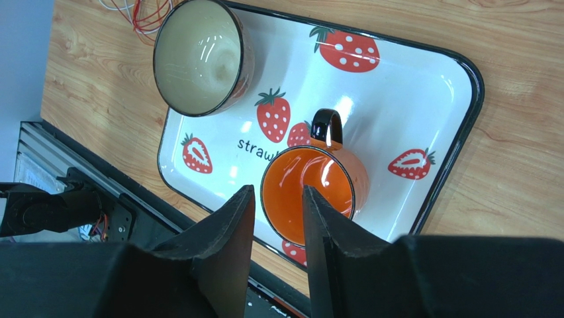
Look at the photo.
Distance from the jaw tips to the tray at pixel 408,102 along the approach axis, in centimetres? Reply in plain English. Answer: The approach depth from the fingertips to the tray at pixel 408,102 is about 13.8 centimetres.
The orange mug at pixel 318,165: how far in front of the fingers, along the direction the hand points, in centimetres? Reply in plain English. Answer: Ignoring sideways offset, the orange mug at pixel 318,165 is ahead of the fingertips along the gripper's axis by 11.4 centimetres.
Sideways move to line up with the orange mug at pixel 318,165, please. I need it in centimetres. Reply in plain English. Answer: Compared with the fingertips, the orange mug at pixel 318,165 sits off to the side by 4.4 centimetres right.
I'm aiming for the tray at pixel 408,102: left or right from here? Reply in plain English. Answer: Relative to the end effector, the tray at pixel 408,102 falls on the right.
